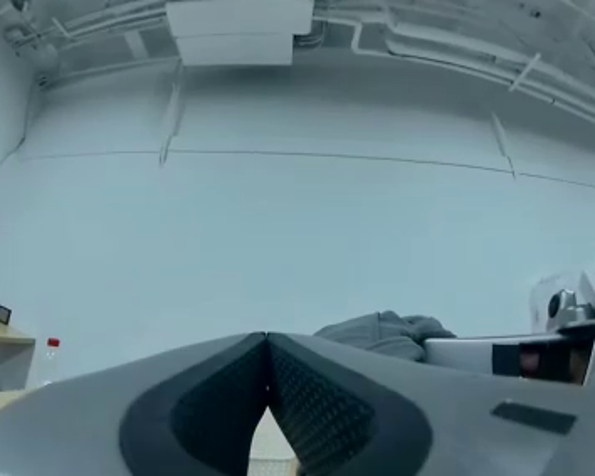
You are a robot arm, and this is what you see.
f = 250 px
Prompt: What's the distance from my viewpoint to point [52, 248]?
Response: 1.31m

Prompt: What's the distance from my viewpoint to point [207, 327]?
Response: 1.27m

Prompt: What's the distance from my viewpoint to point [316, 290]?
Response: 1.37m

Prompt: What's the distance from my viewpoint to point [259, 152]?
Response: 1.62m

